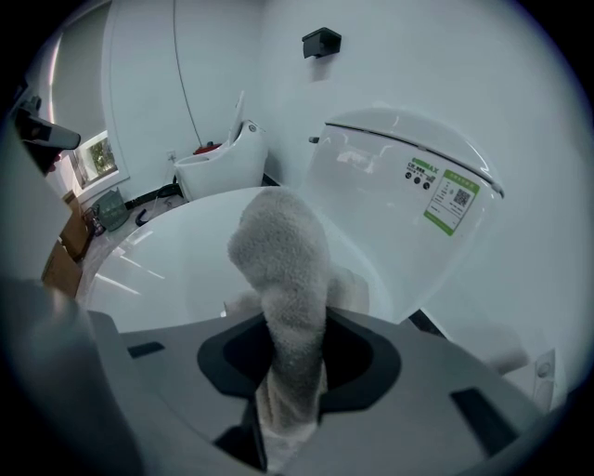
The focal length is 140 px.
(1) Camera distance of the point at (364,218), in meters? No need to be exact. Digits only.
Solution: 0.25
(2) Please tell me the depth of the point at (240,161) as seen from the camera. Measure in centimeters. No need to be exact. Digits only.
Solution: 76
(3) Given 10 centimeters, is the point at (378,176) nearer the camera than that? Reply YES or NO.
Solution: NO
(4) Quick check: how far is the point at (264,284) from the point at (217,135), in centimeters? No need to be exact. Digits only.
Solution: 171
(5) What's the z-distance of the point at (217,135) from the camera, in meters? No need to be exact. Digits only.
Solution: 1.13
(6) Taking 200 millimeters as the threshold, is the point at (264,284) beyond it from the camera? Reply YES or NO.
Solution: NO
